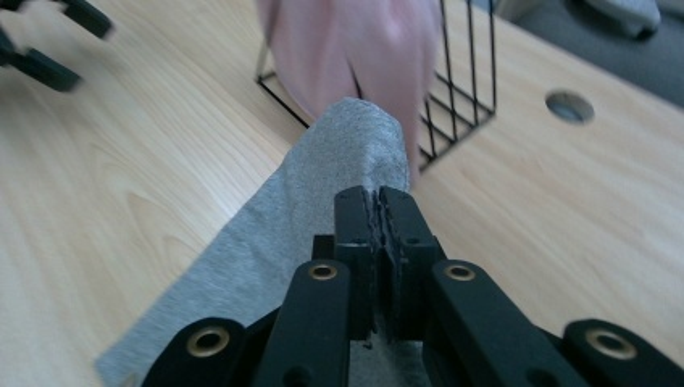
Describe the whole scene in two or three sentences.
A black gripper is closed on a piece of grey fabric over a light wooden table. Beyond it, pink fabric hangs over a black wire basket. Part of another black device shows at the top left, and a round hole is visible in the table on the right.
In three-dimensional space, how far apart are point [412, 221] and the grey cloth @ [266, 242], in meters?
0.180
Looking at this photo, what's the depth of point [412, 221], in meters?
0.088
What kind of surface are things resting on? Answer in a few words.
A light wood-grain tabletop.
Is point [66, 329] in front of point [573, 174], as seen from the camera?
yes
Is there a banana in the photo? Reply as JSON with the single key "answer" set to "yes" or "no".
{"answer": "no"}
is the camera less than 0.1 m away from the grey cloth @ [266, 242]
no
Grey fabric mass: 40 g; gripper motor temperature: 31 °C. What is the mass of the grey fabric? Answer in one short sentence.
The grey fabric has a mass of 40 g.
